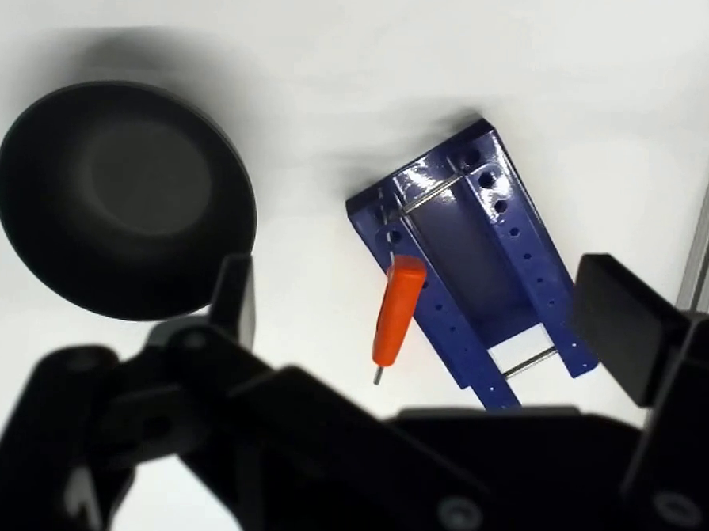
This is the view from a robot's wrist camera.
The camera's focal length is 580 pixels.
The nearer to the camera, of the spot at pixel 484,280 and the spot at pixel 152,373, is the spot at pixel 152,373.
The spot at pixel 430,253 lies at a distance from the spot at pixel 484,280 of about 0.053 meters.
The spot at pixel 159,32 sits 0.416 meters from the camera.
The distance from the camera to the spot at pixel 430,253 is 0.478 meters.
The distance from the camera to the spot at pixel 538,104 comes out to 0.454 meters.
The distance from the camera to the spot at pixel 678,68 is 0.450 meters.
